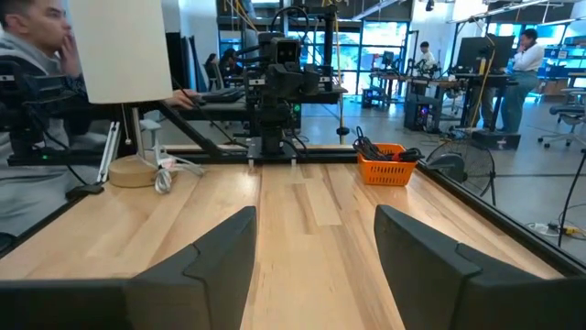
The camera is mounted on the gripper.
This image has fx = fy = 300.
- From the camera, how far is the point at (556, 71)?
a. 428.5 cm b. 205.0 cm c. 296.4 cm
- a
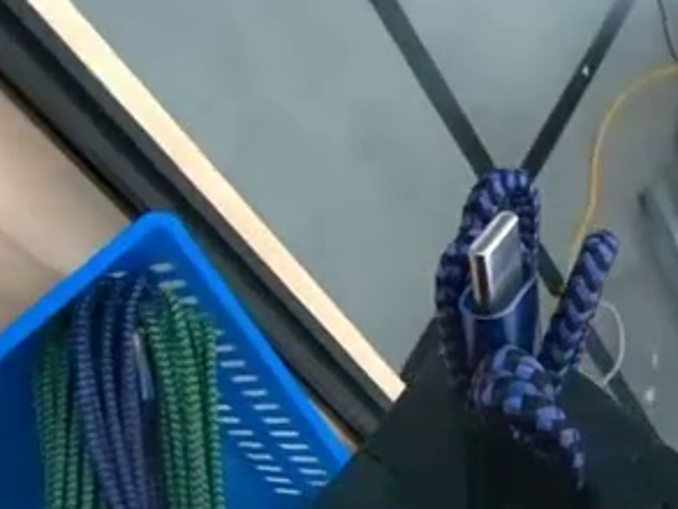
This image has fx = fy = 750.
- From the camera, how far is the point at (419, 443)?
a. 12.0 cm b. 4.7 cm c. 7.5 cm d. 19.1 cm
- c
